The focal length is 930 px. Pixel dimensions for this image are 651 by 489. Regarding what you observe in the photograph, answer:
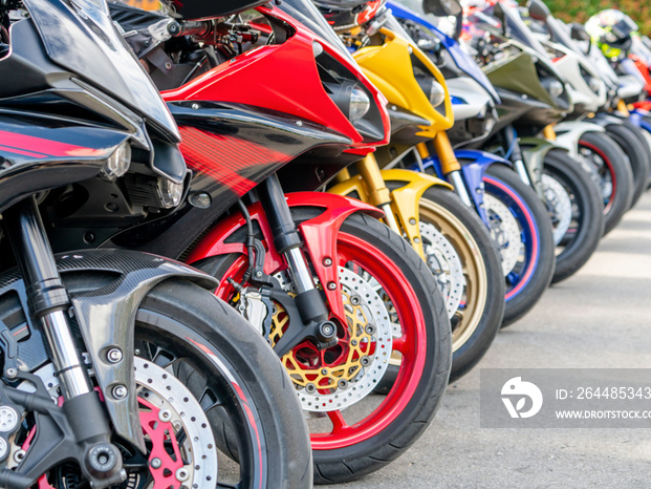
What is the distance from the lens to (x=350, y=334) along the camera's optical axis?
2.84 meters

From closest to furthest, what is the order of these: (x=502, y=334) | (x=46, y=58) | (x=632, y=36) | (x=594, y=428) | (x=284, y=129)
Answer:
(x=46, y=58) → (x=284, y=129) → (x=594, y=428) → (x=502, y=334) → (x=632, y=36)

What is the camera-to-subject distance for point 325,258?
107 inches

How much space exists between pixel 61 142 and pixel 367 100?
1231 millimetres

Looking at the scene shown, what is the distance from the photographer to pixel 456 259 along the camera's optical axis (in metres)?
3.72

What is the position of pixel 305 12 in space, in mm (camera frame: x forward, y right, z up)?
(2835, -61, 708)

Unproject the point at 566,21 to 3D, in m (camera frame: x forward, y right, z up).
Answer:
(28.68, 7.41, 6.85)

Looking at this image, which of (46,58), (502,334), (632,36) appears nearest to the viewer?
(46,58)

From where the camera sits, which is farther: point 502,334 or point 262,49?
point 502,334

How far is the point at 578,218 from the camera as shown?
5.73m

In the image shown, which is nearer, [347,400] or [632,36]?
[347,400]

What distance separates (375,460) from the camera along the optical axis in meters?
2.83

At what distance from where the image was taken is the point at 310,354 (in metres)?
2.80

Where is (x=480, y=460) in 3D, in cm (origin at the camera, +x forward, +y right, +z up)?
(312, 52, -72)

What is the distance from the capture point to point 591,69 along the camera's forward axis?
680 centimetres

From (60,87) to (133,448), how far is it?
2.36 ft

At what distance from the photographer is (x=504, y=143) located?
535 cm

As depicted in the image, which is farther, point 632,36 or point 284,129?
point 632,36

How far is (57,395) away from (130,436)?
171 millimetres

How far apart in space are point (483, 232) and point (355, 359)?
1092 millimetres

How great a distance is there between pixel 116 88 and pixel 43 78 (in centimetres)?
14

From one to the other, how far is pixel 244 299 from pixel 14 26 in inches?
45.3

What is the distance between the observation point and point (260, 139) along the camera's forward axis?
261cm
